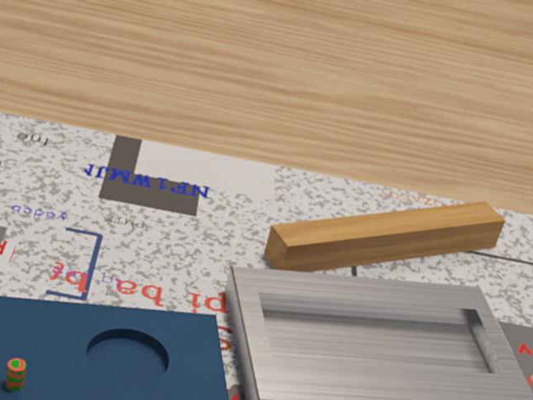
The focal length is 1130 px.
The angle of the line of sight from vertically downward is 59°.
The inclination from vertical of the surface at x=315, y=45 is 90°.
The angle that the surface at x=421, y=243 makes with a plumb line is 0°.
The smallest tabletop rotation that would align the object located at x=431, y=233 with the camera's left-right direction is 27°.
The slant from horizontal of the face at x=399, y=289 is 0°.
